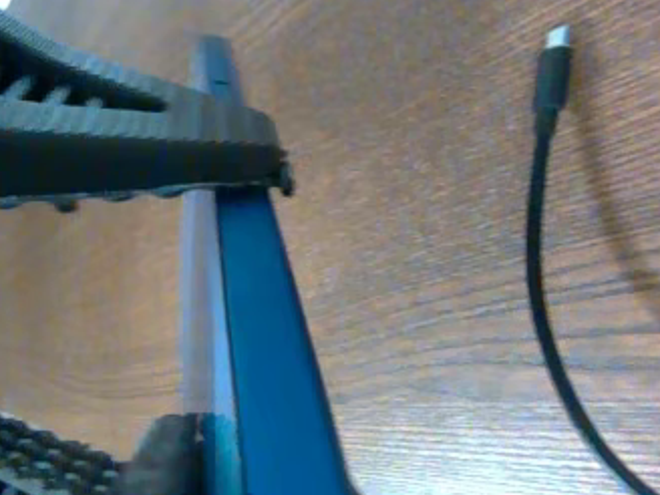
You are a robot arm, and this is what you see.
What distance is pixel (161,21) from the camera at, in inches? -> 15.4 in
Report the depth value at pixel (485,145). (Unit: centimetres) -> 22.6 cm
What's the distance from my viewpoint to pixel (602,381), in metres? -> 0.203 m
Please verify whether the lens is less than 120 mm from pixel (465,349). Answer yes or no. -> no
